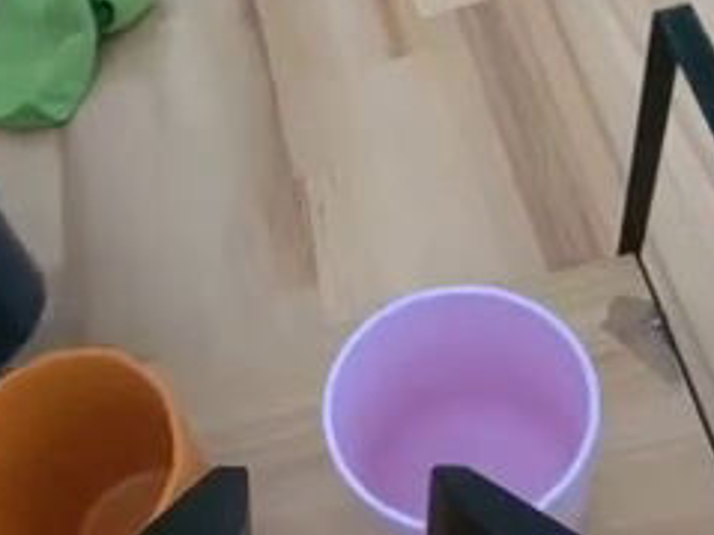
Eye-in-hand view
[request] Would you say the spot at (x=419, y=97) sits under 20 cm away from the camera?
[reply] no
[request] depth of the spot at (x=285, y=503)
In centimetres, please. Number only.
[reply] 39.6
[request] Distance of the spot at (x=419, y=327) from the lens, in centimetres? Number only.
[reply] 33.8
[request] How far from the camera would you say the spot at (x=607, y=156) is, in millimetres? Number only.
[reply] 518
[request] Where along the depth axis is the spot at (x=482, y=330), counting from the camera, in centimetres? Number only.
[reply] 34.0
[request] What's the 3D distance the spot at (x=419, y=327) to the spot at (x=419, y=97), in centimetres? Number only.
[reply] 25.4
